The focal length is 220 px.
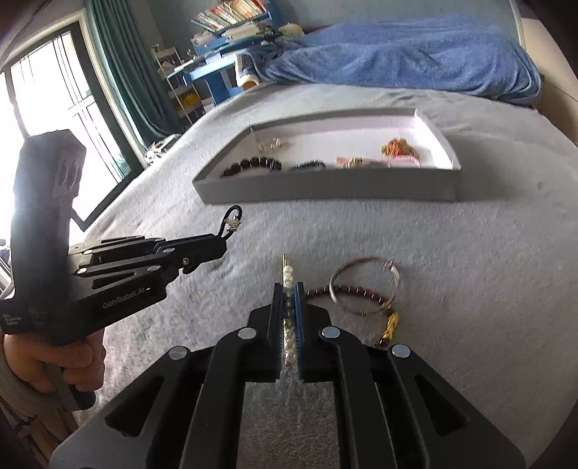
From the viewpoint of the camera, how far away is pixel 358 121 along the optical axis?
30.3 centimetres

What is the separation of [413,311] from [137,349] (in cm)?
21.5

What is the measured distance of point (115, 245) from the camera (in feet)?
0.446

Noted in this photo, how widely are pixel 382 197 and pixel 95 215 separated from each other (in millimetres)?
2169

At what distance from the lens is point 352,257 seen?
0.159 m

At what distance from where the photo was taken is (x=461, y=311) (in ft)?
0.338

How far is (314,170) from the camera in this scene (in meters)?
0.188

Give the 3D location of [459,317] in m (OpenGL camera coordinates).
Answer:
(0.109, -0.051, -0.101)

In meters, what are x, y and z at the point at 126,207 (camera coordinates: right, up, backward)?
(-0.308, 0.056, -0.346)

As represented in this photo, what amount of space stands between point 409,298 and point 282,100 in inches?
27.17

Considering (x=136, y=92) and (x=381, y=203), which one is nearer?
(x=381, y=203)

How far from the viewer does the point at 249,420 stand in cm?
9.3

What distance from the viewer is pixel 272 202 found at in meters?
0.232

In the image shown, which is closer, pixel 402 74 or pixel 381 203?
pixel 381 203

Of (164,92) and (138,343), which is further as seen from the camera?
(164,92)

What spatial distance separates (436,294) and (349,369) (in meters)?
0.103

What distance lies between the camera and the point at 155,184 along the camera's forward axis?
375mm
